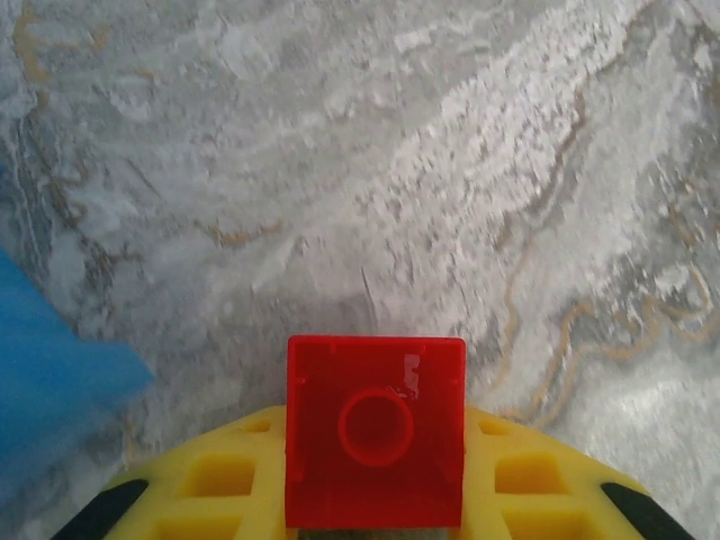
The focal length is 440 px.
> How far off is the point at x=142, y=441 from whoever took this picture? [m] Format: JSON
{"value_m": 0.092}
> I want to know how far the point at x=678, y=181 is from the camera. [m] Format: JSON
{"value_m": 0.124}
> Please report how much more distance separates the camera from the point at x=144, y=429 than from the point at x=313, y=404. [m] Format: JSON
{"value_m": 0.030}
> Range to the point at x=476, y=183? [m] Format: JSON
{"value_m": 0.114}
> What's the range from the camera to the point at x=278, y=248? [m] Format: JSON
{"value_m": 0.104}
> The point at x=102, y=147 — depth? [m] Format: JSON
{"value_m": 0.101}
